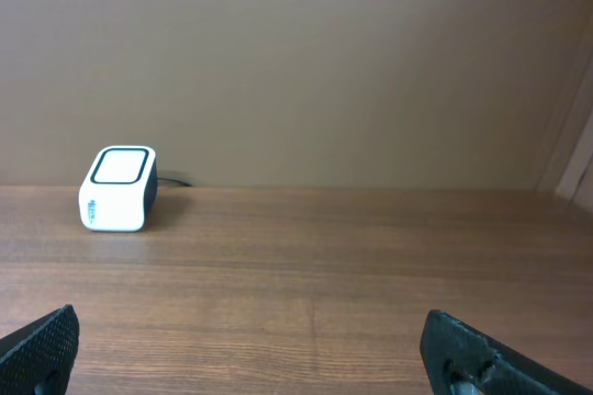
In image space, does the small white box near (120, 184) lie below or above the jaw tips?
above

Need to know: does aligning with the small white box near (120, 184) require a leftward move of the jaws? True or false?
true

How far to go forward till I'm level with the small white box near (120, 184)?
about 14.9 inches

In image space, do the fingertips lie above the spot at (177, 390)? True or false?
true

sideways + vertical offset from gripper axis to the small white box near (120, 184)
left: 7.1 inches, down: 4.6 inches

